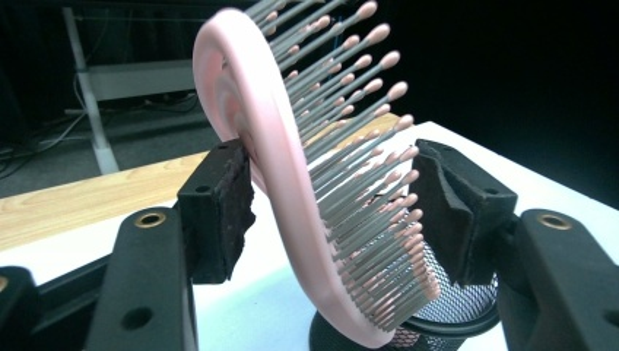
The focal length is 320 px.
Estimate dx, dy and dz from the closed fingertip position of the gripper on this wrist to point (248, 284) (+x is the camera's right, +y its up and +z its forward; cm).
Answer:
(-5.7, -8.3, 13.6)

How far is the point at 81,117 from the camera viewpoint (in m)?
1.650

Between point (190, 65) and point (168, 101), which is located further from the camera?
point (168, 101)

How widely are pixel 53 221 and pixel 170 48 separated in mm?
1507

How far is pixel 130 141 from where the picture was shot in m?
1.582

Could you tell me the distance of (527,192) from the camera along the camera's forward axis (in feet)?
1.366

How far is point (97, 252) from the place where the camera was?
0.253 metres

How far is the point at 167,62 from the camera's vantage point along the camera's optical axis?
1.486 m

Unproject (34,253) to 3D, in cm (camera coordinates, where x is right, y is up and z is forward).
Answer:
(-21.4, -6.1, 24.5)

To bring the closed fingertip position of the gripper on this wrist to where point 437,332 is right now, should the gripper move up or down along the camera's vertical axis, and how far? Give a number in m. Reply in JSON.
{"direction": "down", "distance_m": 0.061}

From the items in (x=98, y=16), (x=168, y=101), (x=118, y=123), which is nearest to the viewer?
(x=98, y=16)

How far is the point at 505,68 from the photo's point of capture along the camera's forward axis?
0.932m

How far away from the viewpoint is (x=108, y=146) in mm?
1443

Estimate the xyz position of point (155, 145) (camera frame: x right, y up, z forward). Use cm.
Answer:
(-77.0, 15.2, 158.1)

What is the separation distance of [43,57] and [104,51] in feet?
0.844

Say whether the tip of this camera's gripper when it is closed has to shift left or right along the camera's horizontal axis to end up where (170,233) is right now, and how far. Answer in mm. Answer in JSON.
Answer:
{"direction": "left", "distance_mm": 40}

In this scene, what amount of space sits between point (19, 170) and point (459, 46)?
1792 mm

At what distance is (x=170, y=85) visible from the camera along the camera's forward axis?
153.5cm

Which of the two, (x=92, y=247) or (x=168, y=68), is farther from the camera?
(x=168, y=68)

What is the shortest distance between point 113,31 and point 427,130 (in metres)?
1.429

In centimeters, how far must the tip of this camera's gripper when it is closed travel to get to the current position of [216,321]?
16.4

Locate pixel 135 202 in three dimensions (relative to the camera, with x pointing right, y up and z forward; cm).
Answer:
(-17.1, -2.6, 30.9)

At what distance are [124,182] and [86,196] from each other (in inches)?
1.52

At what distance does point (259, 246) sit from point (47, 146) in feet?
5.466

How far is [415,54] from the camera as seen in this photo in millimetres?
1227

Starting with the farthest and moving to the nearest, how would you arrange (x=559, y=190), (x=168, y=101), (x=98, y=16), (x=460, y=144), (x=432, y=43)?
(x=168, y=101) > (x=98, y=16) > (x=432, y=43) > (x=460, y=144) > (x=559, y=190)

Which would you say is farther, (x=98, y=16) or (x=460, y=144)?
(x=98, y=16)
